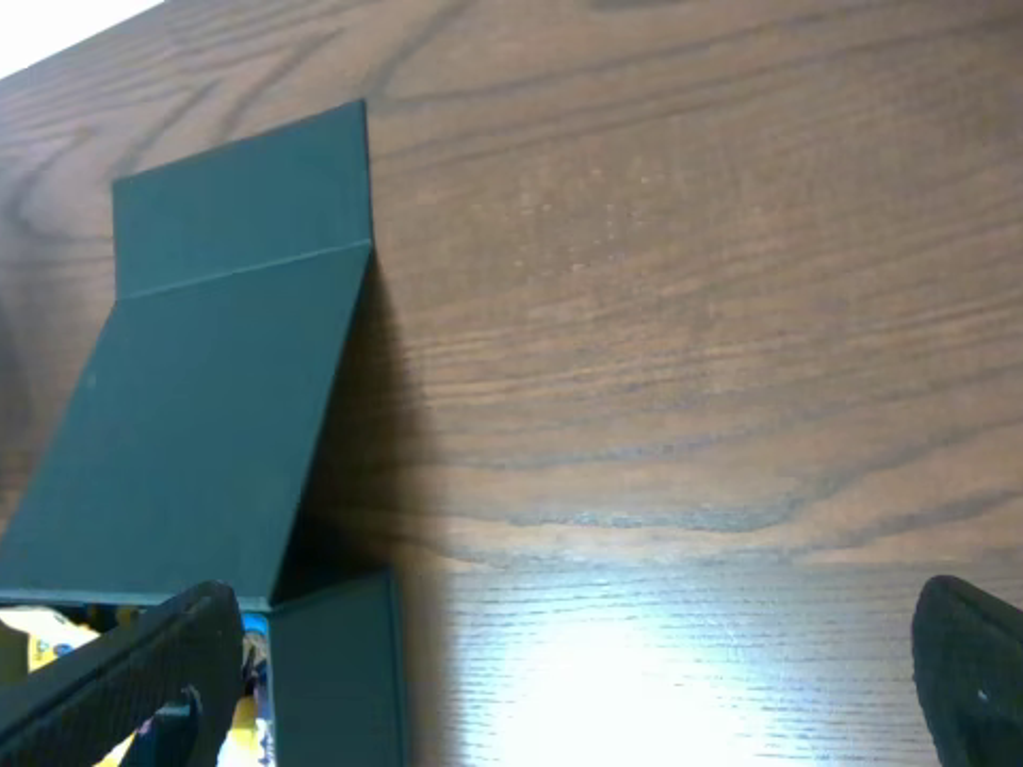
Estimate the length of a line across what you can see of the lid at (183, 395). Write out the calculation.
Real size ≈ 25.3 cm
Endpoints: (124, 601), (259, 136)
Size in the image = √((259 − 124)² + (601 − 136)²) = 484 px
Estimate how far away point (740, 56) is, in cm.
28.7
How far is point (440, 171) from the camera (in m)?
0.344
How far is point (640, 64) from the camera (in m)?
0.304
